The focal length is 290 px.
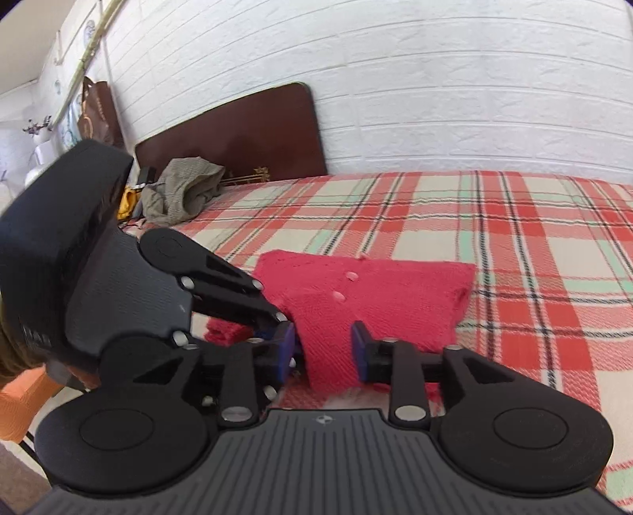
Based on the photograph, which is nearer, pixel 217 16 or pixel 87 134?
pixel 217 16

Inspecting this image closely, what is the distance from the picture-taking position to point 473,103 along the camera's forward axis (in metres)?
0.490

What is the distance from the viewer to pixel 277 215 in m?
0.542

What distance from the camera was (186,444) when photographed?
4.3 cm

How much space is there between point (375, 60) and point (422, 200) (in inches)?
13.21

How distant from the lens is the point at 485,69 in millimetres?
438

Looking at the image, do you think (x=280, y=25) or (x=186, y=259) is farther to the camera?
(x=280, y=25)

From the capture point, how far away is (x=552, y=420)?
4.1 centimetres

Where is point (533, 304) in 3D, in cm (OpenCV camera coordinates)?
(19.1, 4.5, 22.1)

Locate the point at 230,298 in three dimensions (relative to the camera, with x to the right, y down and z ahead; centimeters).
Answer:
(-5.5, 2.5, 16.7)

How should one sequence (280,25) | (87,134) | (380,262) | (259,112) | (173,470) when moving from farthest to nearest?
(87,134)
(259,112)
(280,25)
(380,262)
(173,470)

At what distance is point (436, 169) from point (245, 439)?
652 mm

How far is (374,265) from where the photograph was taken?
11.22 inches

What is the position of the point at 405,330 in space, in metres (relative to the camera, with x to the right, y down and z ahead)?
(0.053, 0.049, 0.189)

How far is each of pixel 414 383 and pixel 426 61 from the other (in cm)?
62.0

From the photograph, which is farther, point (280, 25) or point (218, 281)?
point (280, 25)

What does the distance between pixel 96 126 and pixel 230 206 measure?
34.70 inches

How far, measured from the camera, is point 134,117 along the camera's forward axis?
91.7cm

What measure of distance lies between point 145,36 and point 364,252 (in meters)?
1.090

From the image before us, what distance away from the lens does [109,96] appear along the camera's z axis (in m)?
0.861

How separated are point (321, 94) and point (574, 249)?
0.596 m

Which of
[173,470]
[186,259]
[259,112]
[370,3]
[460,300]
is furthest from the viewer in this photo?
[259,112]

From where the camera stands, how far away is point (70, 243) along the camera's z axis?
0.259 feet
